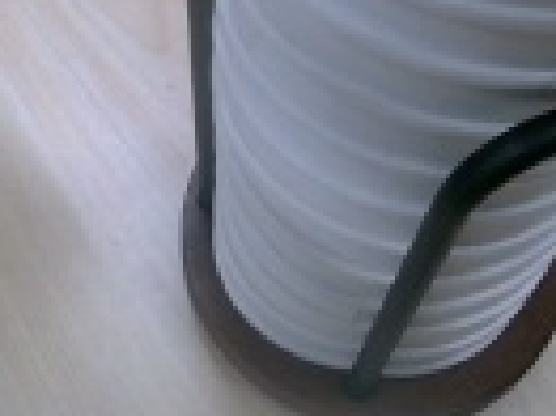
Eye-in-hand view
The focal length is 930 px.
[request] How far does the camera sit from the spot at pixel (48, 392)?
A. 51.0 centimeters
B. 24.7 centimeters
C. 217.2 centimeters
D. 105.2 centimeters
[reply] B
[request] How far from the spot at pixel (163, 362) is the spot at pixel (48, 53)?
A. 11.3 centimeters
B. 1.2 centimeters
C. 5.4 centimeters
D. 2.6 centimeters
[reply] A
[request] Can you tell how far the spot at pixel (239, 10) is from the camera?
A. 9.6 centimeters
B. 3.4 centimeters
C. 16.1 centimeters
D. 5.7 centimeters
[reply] C
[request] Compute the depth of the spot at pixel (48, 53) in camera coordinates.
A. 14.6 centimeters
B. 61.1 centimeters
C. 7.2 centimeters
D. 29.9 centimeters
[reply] D
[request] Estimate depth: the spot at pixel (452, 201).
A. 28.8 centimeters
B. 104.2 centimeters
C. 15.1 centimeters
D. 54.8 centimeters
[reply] C
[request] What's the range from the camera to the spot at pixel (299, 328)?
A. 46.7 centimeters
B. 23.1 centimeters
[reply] B
